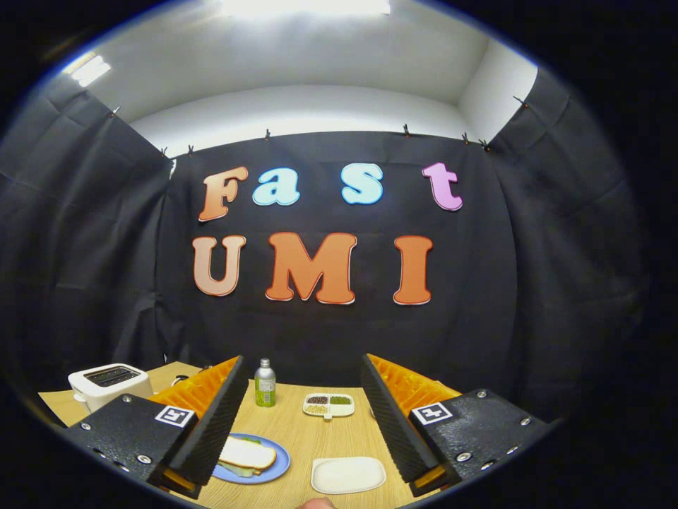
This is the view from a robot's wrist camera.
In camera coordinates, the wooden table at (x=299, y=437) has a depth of 383 mm.
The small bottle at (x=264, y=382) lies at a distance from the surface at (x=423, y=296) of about 681 mm.
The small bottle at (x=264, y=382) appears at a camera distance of 543 mm.
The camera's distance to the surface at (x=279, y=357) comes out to 851 mm.
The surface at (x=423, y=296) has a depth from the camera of 877 mm.
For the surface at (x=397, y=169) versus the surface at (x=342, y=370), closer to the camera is the surface at (x=342, y=370).
